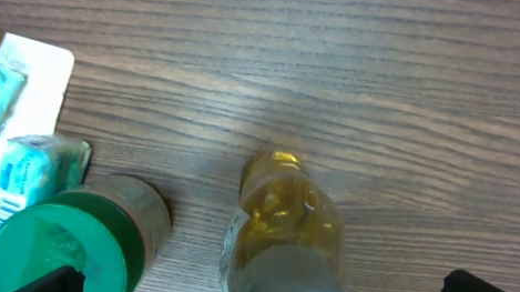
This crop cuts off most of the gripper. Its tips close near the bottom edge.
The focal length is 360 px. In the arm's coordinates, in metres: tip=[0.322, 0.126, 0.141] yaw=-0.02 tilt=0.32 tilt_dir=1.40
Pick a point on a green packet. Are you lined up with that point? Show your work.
Green packet: at (43, 161)
Going straight down, the gripper lands at: (260, 182)
Gap right in the picture ~ -0.117 m
Gap up in the picture ~ 0.020 m
Picture right, in the arm's axes = (cos(yaw), sin(yaw)) = (cos(-0.02), sin(-0.02)) = (1.000, -0.020)
Picture up, in the arm's axes = (-sin(yaw), cos(yaw)) = (0.020, 1.000)
Move = gap right * picture right + gap up * picture up = -0.117 * (1.000, -0.020) + 0.020 * (0.020, 1.000) = (-0.117, 0.022) m
Goal = tip + move = (0.322, 0.126) + (-0.117, 0.022) = (0.205, 0.148) m
Distance to move = sqrt((-0.117)**2 + 0.022**2) = 0.119 m
Lined up (within 0.02 m)? 0.119 >= 0.02, so no
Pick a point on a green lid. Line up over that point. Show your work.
Green lid: at (75, 230)
Going straight down, the gripper lands at: (260, 182)
Gap right in the picture ~ -0.085 m
Gap up in the picture ~ -0.008 m
Picture right, in the arm's axes = (cos(yaw), sin(yaw)) = (cos(-0.02), sin(-0.02)) = (1.000, -0.020)
Picture up, in the arm's axes = (-sin(yaw), cos(yaw)) = (0.020, 1.000)
Move = gap right * picture right + gap up * picture up = -0.085 * (1.000, -0.020) + (-0.008) * (0.020, 1.000) = (-0.085, -0.006) m
Goal = tip + move = (0.322, 0.126) + (-0.085, -0.006) = (0.237, 0.120) m
Distance to move = sqrt((-0.085)**2 + (-0.006)**2) = 0.085 m
Already lined up (within 0.02 m)? 0.085 >= 0.02, so no
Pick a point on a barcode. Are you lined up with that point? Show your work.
Barcode: at (6, 204)
Going straight down, the gripper lands at: (260, 182)
Gap right in the picture ~ -0.137 m
Gap up in the picture ~ -0.004 m
Picture right, in the arm's axes = (cos(yaw), sin(yaw)) = (cos(-0.02), sin(-0.02)) = (1.000, -0.020)
Picture up, in the arm's axes = (-sin(yaw), cos(yaw)) = (0.020, 1.000)
Move = gap right * picture right + gap up * picture up = -0.137 * (1.000, -0.020) + (-0.004) * (0.020, 1.000) = (-0.137, -0.001) m
Goal = tip + move = (0.322, 0.126) + (-0.137, -0.001) = (0.185, 0.125) m
Distance to move = sqrt((-0.137)**2 + (-0.001)**2) = 0.137 m
Lined up (within 0.02 m)? 0.137 >= 0.02, so no
